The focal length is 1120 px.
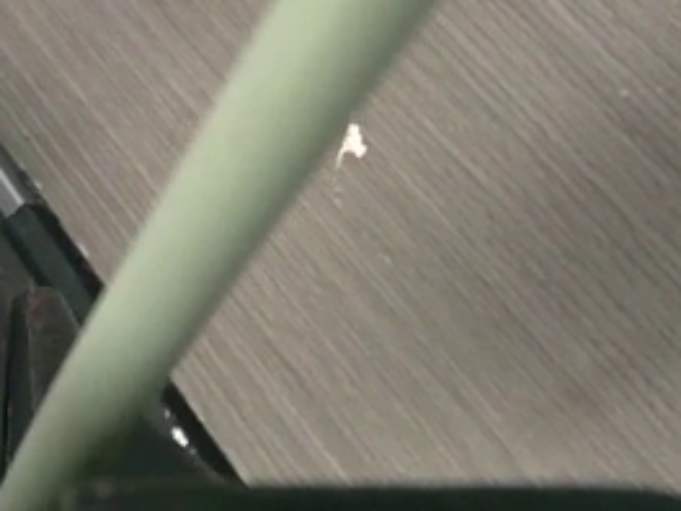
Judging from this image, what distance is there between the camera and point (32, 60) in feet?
1.328

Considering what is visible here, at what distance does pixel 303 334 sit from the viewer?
0.377 meters

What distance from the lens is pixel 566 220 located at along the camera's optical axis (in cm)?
35.7

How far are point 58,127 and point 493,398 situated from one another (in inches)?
6.91

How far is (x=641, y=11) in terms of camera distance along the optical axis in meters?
0.351

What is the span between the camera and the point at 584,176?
0.355 metres

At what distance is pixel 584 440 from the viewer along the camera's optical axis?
35.6 cm

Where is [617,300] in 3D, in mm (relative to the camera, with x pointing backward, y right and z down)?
(-353, 75, 12)

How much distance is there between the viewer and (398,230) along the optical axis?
1.211ft

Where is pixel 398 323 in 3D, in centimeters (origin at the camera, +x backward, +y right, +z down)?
(-36.9, 1.6, 2.1)

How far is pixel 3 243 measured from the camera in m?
0.398

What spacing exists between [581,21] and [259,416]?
0.158 metres

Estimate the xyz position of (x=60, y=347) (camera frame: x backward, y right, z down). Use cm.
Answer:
(-11.3, -2.9, 1.0)

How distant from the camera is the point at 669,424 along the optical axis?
0.350 metres
